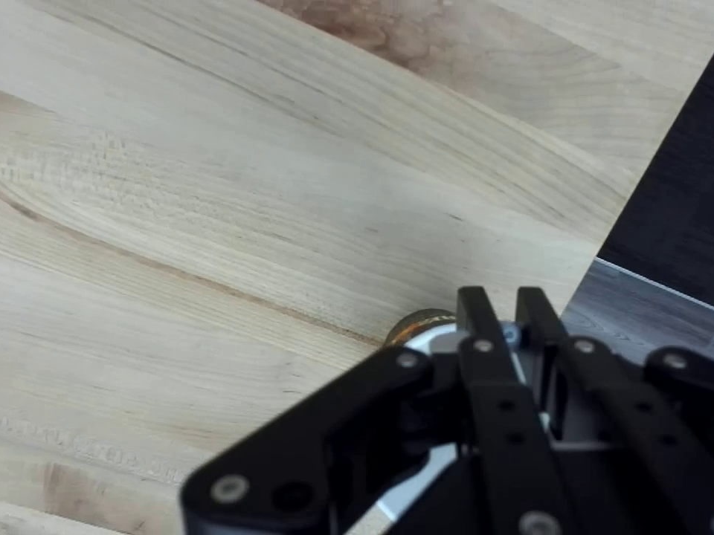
Pixel x=460, y=209 and pixel x=570, y=307 differ in depth, and the closer of them is pixel x=460, y=209.
Looking through the camera, pixel x=567, y=384 is about twelve centimetres away.
Given pixel x=305, y=392 and pixel x=582, y=134, the farther one from the lens is pixel x=305, y=392.
